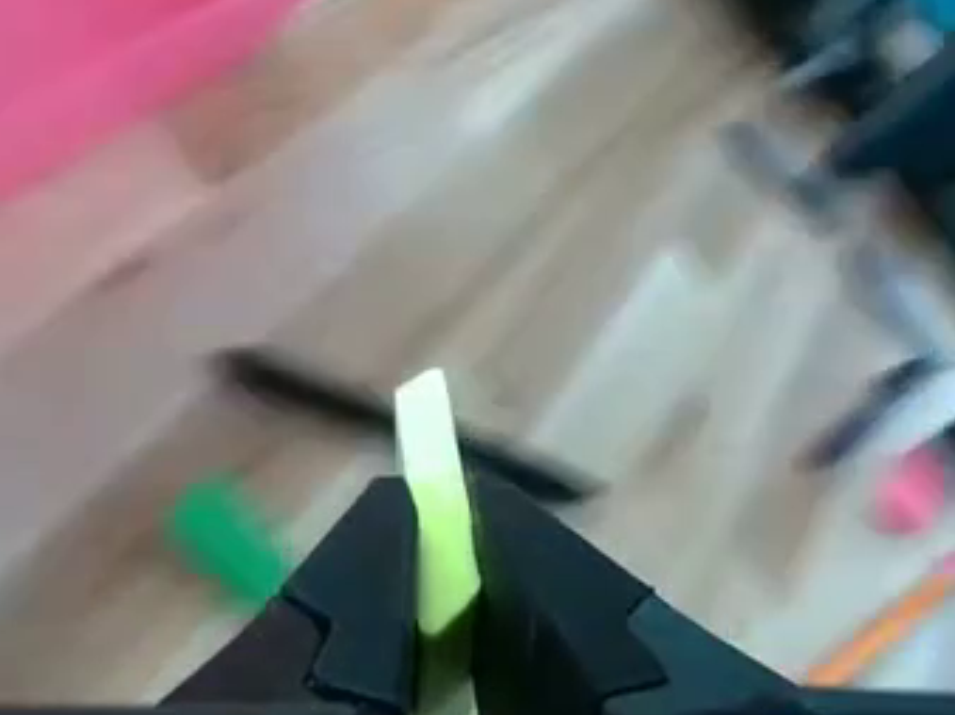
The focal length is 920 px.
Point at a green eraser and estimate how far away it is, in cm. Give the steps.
Location: (221, 538)
Edges: (201, 570), (259, 513)
Size in pixels = sqrt((259 - 201)**2 + (570 - 513)**2) = 81 px
Real size ~ 2.2 cm
Depth = focal length * real size / size in pixels = 920 * 2.2 / 81 = 25.0 cm
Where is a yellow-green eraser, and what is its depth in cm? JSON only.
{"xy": [433, 504], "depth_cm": 9.8}
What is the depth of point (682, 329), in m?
0.388
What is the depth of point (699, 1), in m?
0.492
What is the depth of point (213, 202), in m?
0.290
